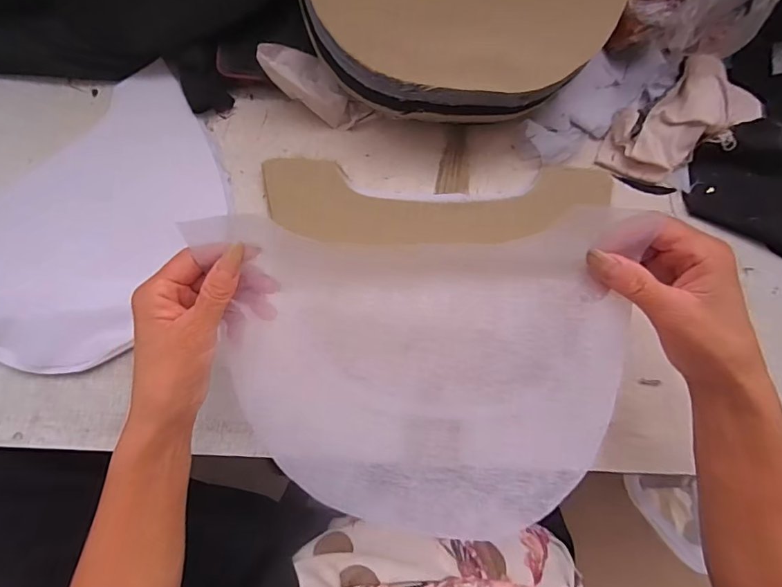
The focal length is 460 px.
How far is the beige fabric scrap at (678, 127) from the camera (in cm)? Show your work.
Edges: (602, 168), (724, 64)
Physical size: about 14.4 cm
Size in the image = sqrt((724 - 602)^2 + (168 - 64)^2) = 160 px
Distance = focal length * physical size / size in the image = 460 * 14.4 / 160 = 41.4 cm
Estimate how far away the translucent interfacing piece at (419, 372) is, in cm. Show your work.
Edges: (180, 225), (657, 225)
Physical size: about 30.5 cm
Size in the image = 657 - 180 = 477 px
Distance = focal length * physical size / size in the image = 460 * 30.5 / 477 = 29.4 cm
